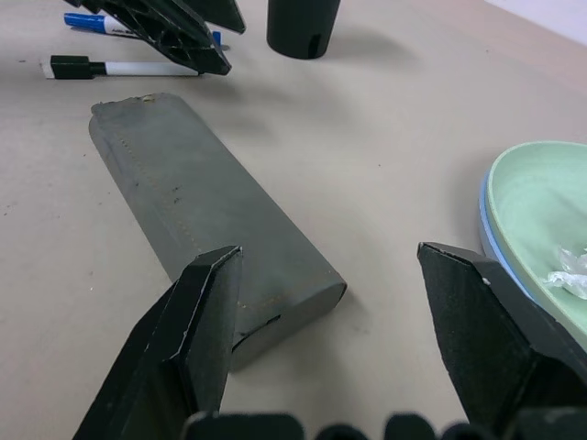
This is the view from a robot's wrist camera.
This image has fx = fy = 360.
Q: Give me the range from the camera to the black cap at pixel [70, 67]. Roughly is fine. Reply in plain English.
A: The black cap at pixel [70, 67] lies at roughly 10 in from the camera.
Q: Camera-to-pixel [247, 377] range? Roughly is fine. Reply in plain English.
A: From where the picture was taken, pixel [247, 377] is about 5 in away.
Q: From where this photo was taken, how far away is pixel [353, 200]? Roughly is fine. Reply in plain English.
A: The depth of pixel [353, 200] is 9 in.
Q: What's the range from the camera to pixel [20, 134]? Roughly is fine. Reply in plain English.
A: The depth of pixel [20, 134] is 9 in.
